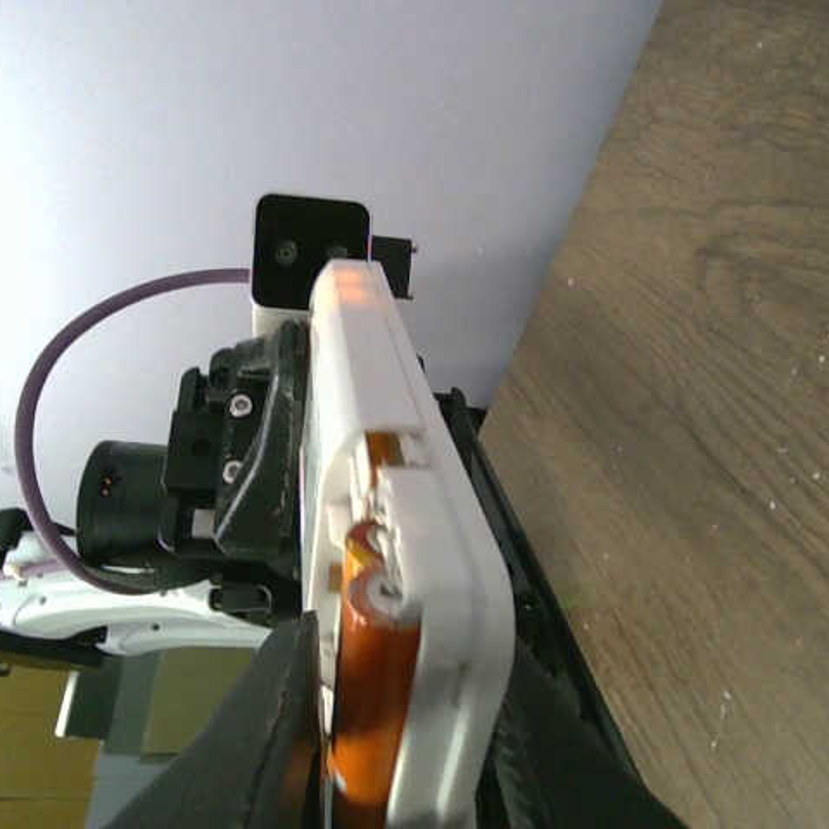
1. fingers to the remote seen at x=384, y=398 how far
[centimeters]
3.8 cm
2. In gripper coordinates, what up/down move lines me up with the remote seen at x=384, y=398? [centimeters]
3.1 cm up
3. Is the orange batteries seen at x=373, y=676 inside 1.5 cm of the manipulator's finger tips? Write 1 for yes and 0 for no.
0
